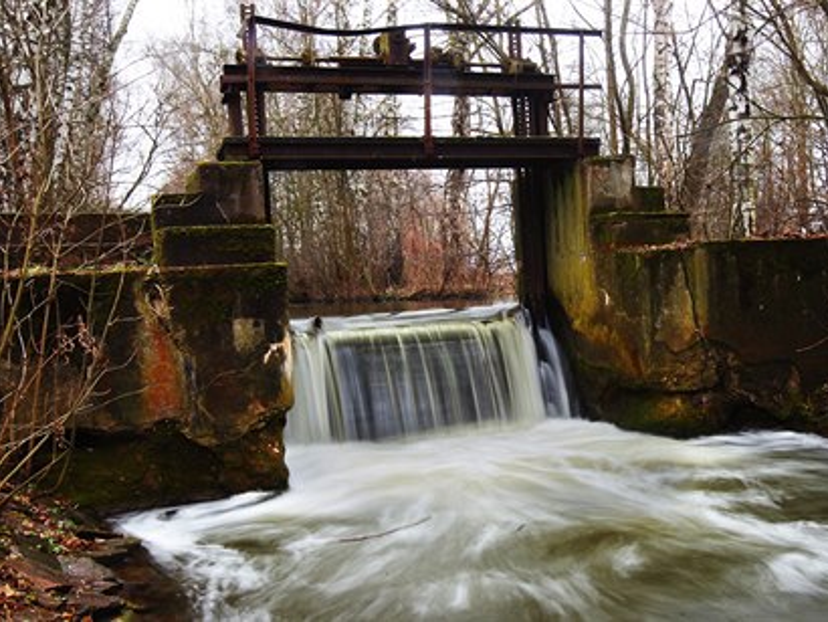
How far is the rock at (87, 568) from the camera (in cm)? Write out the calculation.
Endpoints: (57, 559), (116, 580)
Physical size ≈ 38.8 cm
Size in pixels = √((116 − 57)² + (580 − 559)²) = 63 px
Focal length ≈ 820 px
Distance from the camera = focal length × physical size / size in pixels = 820 × 38.8 / 63 = 505.0 cm
